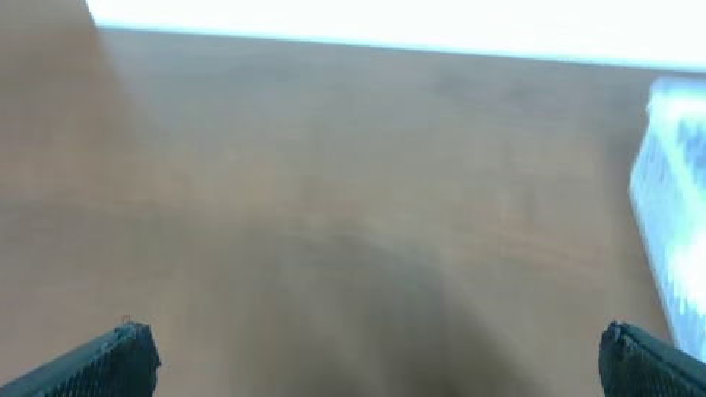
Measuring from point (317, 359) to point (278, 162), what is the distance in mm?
201

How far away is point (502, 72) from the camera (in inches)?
21.81

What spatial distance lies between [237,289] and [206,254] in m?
0.04

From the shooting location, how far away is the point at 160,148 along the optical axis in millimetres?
472

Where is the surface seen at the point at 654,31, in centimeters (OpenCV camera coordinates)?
(36.5, -20.3, 54.9)

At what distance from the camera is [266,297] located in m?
0.34

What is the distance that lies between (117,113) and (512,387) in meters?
0.47

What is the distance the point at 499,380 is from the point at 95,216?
1.122ft

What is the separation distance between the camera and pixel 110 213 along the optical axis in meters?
0.41

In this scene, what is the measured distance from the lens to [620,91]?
1.699 ft

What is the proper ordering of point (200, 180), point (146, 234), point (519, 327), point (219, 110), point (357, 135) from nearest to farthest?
point (519, 327), point (146, 234), point (200, 180), point (357, 135), point (219, 110)

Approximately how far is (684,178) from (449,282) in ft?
0.56

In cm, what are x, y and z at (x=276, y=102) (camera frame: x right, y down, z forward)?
(-8.3, -10.5, 52.0)

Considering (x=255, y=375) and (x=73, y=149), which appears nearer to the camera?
(x=255, y=375)

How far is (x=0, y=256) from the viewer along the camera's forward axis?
38.1cm

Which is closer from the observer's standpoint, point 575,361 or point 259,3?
point 575,361

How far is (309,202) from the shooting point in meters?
0.41

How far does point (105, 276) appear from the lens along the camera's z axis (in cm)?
36.3

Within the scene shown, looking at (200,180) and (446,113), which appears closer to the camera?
(200,180)

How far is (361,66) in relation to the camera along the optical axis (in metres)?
0.57

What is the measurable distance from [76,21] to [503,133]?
2.026 ft

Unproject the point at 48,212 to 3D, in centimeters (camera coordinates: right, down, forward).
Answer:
(-25.8, 1.1, 41.3)

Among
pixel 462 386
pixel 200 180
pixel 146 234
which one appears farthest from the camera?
pixel 200 180
